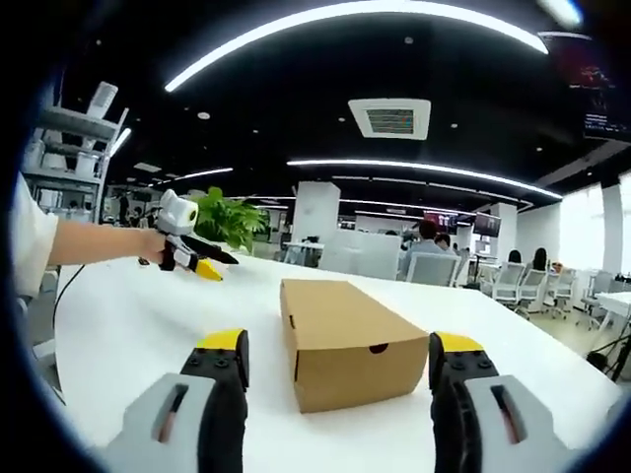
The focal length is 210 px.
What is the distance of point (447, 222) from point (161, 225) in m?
3.585

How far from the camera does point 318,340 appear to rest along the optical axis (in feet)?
0.613

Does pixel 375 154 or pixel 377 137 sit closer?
pixel 377 137

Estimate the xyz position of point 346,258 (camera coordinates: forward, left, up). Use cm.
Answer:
(121.1, -8.7, -10.8)

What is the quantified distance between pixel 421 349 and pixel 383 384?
62 millimetres

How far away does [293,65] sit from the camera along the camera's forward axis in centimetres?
157.2

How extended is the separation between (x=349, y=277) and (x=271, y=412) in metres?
0.901

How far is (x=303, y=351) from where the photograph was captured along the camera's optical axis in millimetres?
165

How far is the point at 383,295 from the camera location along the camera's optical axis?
0.751m

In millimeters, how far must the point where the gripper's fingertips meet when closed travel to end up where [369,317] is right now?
148

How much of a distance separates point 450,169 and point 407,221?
5.572 feet

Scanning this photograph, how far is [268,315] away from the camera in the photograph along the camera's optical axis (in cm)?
44.2

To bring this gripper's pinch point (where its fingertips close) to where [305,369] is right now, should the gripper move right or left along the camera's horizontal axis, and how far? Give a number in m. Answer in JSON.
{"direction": "left", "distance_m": 0.036}

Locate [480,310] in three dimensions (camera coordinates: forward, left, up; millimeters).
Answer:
(558, -521, -247)

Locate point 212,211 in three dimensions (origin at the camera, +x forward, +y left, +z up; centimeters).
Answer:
(66.4, 43.5, 10.6)

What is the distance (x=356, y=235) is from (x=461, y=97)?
210.0cm

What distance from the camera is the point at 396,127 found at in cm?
237.7

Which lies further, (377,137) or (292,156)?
(292,156)

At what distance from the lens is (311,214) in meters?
4.980

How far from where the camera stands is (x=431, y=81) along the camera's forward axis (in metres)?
1.508

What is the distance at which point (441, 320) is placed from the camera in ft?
1.608

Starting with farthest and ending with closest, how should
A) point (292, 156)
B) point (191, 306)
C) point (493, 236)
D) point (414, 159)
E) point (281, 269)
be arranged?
point (292, 156), point (414, 159), point (493, 236), point (281, 269), point (191, 306)

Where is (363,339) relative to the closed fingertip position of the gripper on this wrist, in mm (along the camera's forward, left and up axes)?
(68, -21, -47)

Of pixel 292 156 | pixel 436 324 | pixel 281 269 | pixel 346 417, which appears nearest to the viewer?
pixel 346 417

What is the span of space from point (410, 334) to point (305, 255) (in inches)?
169.68

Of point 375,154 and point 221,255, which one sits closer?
point 221,255

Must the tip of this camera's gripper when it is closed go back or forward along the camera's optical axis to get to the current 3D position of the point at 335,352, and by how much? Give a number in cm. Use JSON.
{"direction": "forward", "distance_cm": 4.6}
